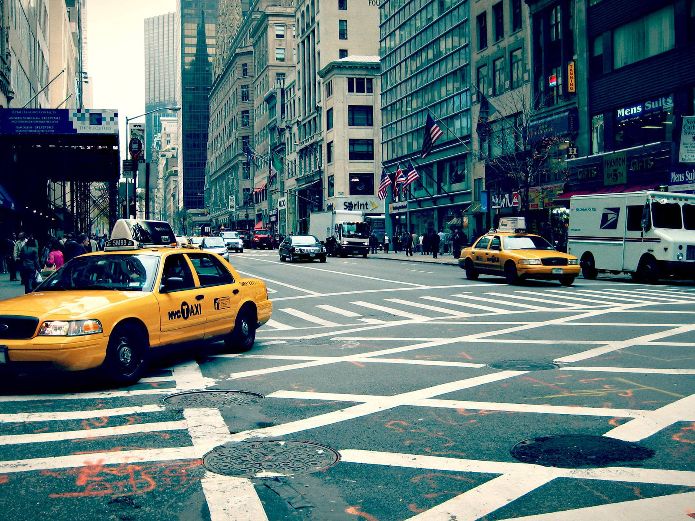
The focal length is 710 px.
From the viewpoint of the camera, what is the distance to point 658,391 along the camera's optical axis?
7.48 metres

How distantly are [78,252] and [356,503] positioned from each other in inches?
667

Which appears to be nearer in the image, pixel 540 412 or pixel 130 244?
pixel 540 412

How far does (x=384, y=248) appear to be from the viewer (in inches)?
2398

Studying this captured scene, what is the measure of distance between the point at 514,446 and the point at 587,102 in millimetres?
33982

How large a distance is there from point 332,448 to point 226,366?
164 inches

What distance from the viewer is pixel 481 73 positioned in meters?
48.6

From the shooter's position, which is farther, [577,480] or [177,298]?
[177,298]

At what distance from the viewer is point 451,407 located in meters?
6.94

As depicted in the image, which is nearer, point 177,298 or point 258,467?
point 258,467

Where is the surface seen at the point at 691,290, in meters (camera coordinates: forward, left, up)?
(20.08, -9.66, -0.85)

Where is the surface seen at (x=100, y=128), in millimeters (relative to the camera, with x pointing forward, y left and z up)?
(35779, 12508, 6687)

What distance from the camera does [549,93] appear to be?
39.7 meters

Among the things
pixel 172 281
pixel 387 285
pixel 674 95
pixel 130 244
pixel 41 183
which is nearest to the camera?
pixel 172 281

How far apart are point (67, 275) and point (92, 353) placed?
1.94m

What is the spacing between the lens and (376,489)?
4.68 metres

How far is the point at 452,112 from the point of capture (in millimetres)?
53043

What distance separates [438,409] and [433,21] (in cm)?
5417

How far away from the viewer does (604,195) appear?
2397cm

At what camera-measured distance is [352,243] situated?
5010 cm

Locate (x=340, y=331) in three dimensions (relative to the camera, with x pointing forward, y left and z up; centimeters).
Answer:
(1277, 12, -128)

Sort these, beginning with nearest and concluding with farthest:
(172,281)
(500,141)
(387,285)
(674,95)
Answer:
1. (172,281)
2. (387,285)
3. (674,95)
4. (500,141)

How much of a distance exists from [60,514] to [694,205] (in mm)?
22382
